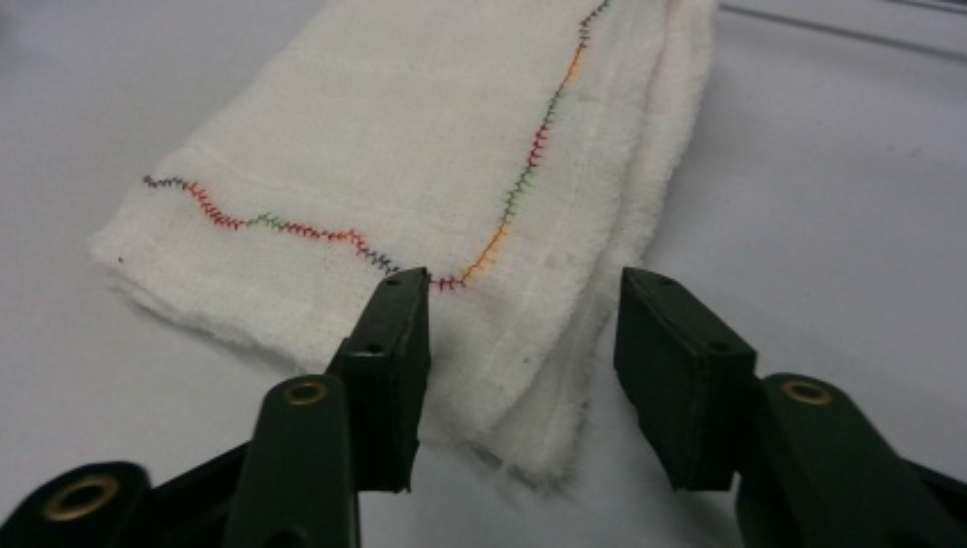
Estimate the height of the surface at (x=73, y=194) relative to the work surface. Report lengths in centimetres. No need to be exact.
0
